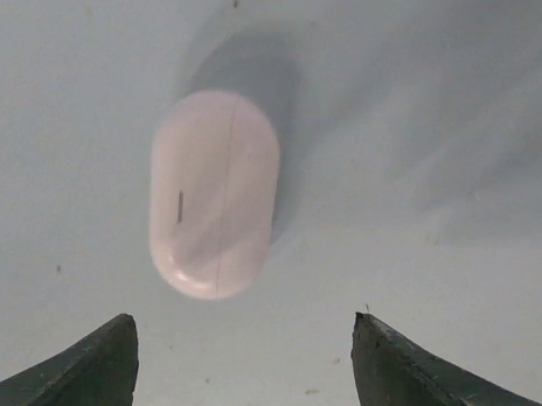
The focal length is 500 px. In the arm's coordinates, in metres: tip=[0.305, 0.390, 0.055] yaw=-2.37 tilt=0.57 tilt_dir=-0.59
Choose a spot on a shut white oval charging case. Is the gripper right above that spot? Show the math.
Shut white oval charging case: at (214, 193)
Where the gripper would land: (257, 283)
Gap right in the image ≈ -0.015 m
Gap up in the image ≈ 0.034 m
Image right, in the arm's axes = (cos(yaw), sin(yaw)) = (cos(-2.37), sin(-2.37)) = (-0.717, -0.697)
Image up, in the arm's axes = (-sin(yaw), cos(yaw)) = (0.697, -0.717)
Move = gap right × image right + gap up × image up = -0.015 × (-0.717, -0.697) + 0.034 × (0.697, -0.717) = (0.034, -0.014) m
Target = tip + move = (0.305, 0.390) + (0.034, -0.014) = (0.339, 0.376) m
Length of the move = √(0.034² + (-0.014)²) = 0.037 m
Lined up (within 0.02 m)? 0.037 ≥ 0.02, so no
